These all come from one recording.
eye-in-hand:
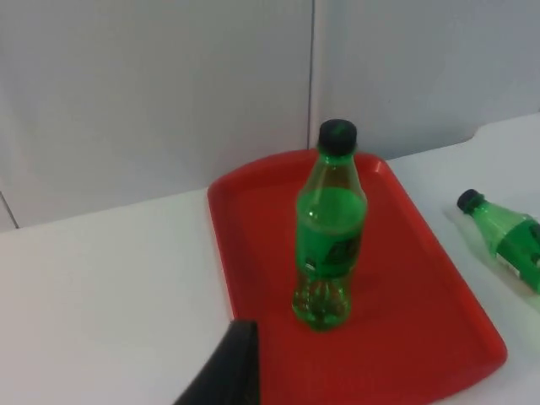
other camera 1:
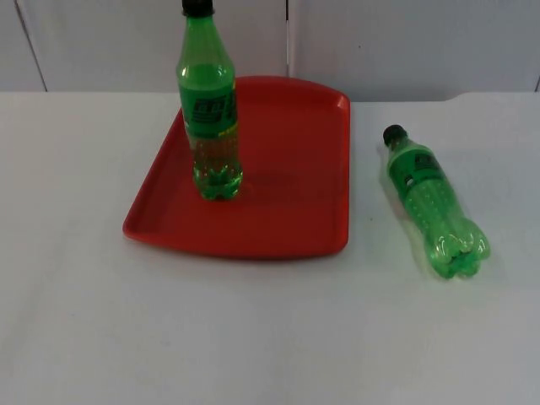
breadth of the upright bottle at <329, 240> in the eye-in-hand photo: 5.7 centimetres.
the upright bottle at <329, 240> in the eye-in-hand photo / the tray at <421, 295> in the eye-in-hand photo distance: 19.3 centimetres.
